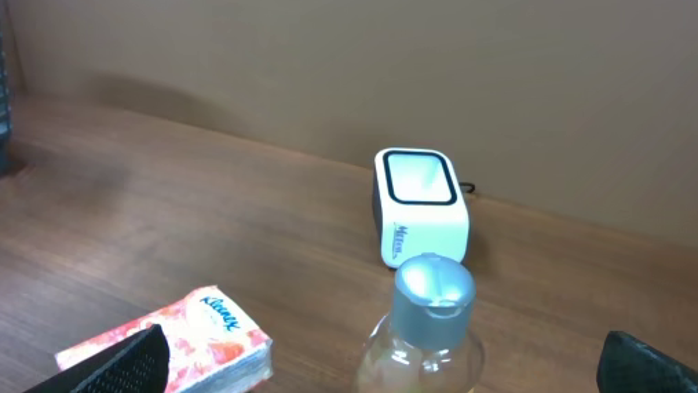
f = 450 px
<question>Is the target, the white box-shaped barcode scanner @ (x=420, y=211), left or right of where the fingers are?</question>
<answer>Right</answer>
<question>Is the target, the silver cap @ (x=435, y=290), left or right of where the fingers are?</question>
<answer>Right</answer>
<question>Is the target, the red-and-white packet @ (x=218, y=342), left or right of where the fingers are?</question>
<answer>Left</answer>
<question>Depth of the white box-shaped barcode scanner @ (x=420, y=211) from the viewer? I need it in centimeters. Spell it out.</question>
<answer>Forty-four centimetres</answer>
